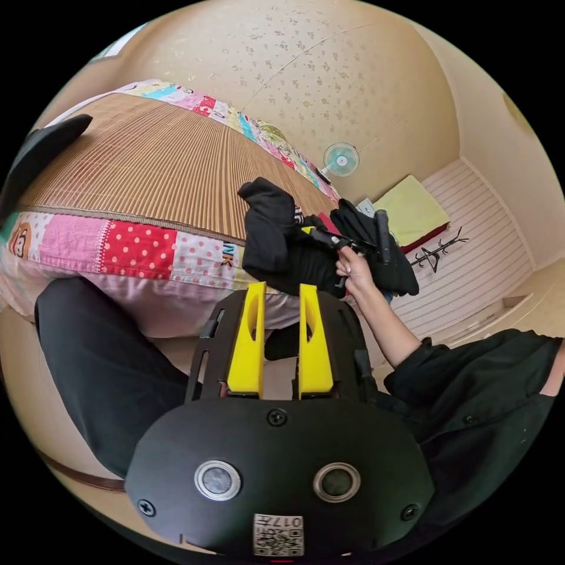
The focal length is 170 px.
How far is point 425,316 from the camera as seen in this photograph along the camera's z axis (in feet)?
7.334

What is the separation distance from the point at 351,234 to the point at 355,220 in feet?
0.258

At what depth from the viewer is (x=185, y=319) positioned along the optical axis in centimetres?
40.7

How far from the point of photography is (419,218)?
2.034 meters

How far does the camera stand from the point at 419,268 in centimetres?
230.0

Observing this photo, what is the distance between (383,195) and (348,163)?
1.493 metres

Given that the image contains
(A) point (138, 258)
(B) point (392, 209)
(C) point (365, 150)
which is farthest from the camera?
(B) point (392, 209)

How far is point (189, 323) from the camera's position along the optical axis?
0.435m

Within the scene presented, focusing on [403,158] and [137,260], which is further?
[403,158]

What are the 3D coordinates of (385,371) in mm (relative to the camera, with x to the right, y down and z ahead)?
(1127, 935, 1550)

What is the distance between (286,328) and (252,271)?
1.731 ft

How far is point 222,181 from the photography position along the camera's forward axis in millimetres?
424

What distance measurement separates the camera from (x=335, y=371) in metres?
0.067

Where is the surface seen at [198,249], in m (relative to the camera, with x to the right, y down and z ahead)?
(-0.166, -0.074, 0.286)

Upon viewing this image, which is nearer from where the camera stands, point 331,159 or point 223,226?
point 223,226

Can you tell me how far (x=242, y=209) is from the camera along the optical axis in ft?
1.393

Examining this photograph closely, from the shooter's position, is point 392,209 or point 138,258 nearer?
point 138,258

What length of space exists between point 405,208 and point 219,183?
3.045m

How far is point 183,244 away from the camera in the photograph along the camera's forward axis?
266mm

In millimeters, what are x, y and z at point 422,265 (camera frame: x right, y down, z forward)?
(2274, -392, 2189)

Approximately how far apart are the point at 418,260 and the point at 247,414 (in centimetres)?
307.4

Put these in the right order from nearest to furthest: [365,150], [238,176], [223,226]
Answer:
[223,226], [238,176], [365,150]

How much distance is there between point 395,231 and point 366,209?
61.8cm
